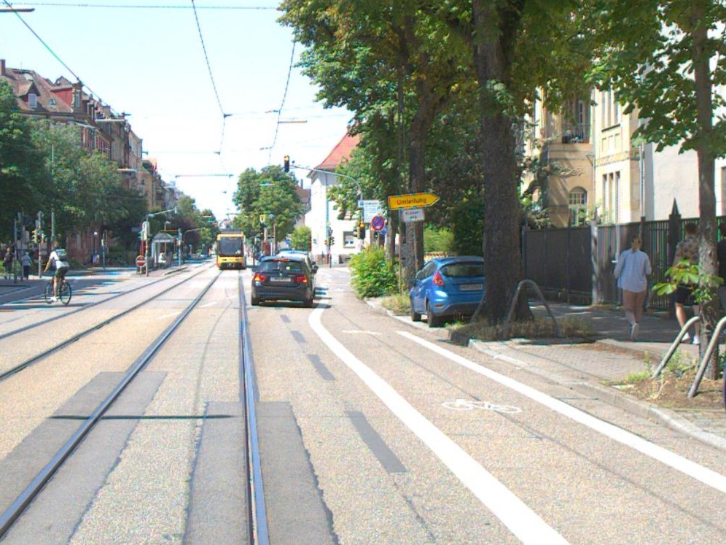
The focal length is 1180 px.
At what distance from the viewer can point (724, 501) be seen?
301 inches

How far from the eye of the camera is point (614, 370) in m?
16.1

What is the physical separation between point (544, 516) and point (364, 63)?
97.8ft

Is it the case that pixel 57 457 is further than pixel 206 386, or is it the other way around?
pixel 206 386

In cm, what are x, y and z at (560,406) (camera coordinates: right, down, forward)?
(203, 132, 1240)

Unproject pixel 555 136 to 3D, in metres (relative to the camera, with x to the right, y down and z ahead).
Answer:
(7.85, -5.33, 48.89)

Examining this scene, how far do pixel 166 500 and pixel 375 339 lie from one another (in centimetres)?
1437

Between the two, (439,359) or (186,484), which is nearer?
(186,484)

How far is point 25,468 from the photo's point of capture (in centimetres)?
822

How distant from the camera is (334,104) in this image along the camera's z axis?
144ft

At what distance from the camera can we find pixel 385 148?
42.9m

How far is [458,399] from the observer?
12.8 meters

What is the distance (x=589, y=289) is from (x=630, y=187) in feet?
51.4

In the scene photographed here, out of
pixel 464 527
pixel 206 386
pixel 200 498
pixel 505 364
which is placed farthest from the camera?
pixel 505 364

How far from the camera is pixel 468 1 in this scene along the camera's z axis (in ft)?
72.1

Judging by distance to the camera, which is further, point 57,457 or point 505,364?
point 505,364

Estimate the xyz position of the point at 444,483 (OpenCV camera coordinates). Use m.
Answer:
(0.53, 1.33, 7.90)

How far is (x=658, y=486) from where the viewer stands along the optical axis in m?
8.08

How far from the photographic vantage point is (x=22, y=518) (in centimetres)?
680

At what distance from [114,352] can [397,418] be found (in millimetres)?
8258

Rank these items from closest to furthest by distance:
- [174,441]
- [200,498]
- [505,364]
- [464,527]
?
[464,527]
[200,498]
[174,441]
[505,364]

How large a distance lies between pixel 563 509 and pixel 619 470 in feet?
5.61

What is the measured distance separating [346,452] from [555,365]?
8.28 m
